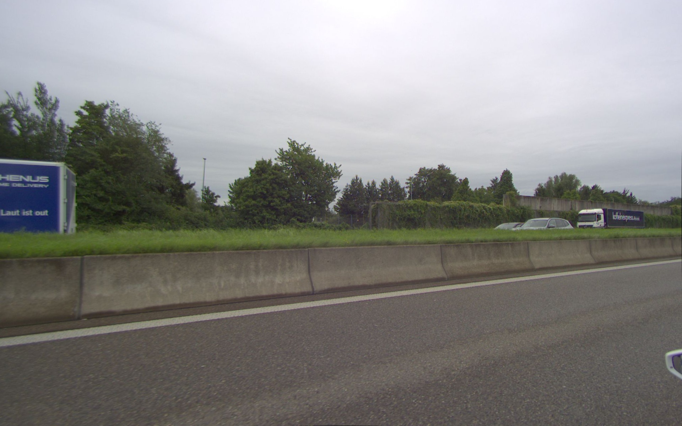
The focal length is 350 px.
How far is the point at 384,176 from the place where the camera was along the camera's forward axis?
66982 mm

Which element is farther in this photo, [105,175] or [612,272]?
[105,175]

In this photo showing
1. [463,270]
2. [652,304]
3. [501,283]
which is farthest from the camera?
[463,270]

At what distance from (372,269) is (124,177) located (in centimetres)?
1002

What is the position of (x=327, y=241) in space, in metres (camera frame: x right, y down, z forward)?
(-0.33, 0.51, 7.22)

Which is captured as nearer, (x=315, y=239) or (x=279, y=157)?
(x=315, y=239)

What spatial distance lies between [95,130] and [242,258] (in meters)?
34.5

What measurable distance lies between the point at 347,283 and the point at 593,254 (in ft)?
32.6

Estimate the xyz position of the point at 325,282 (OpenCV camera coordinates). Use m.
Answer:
(-0.34, 1.23, 6.73)

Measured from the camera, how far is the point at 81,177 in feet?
38.5

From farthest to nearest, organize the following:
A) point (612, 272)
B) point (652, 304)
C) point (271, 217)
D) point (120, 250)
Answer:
point (271, 217) → point (612, 272) → point (652, 304) → point (120, 250)

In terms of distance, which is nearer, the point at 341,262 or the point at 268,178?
the point at 341,262

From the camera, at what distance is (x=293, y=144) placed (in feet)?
142

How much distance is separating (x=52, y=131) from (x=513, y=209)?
58177mm

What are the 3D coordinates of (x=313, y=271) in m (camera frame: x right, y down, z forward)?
(-0.58, 1.04, 6.75)

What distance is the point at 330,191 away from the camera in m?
44.5

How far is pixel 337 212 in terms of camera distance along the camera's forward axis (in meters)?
65.6

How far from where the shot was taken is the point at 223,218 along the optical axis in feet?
116

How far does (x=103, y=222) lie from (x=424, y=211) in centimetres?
3982

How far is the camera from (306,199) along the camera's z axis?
40.5m

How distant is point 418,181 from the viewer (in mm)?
72397

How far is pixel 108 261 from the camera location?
5093 millimetres

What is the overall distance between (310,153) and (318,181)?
339 centimetres
